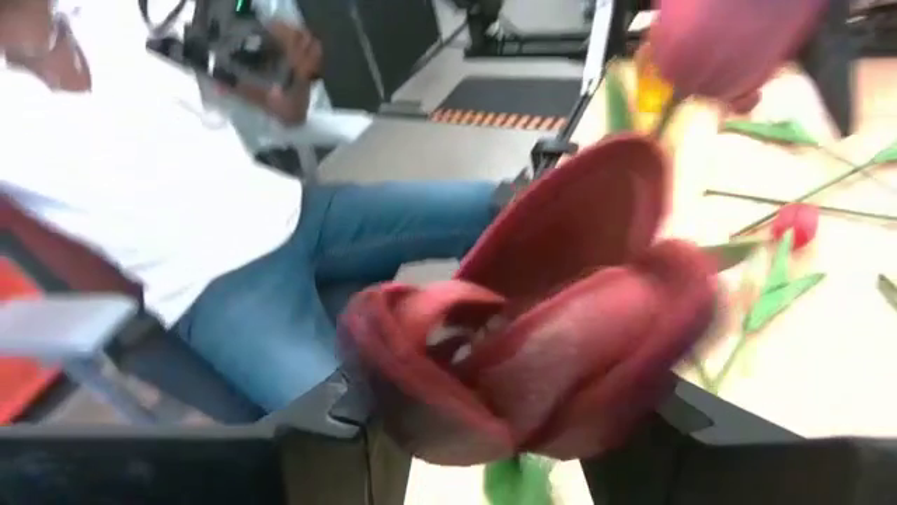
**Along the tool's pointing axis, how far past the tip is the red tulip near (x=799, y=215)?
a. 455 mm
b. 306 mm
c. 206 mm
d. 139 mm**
b

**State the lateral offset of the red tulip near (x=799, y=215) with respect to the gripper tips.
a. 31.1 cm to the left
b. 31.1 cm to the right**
b

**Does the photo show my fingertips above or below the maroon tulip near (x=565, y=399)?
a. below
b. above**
b

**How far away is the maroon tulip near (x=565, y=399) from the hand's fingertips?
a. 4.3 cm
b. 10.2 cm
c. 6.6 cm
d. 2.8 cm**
a

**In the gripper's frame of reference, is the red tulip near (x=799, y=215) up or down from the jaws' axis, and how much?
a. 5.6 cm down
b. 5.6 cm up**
a

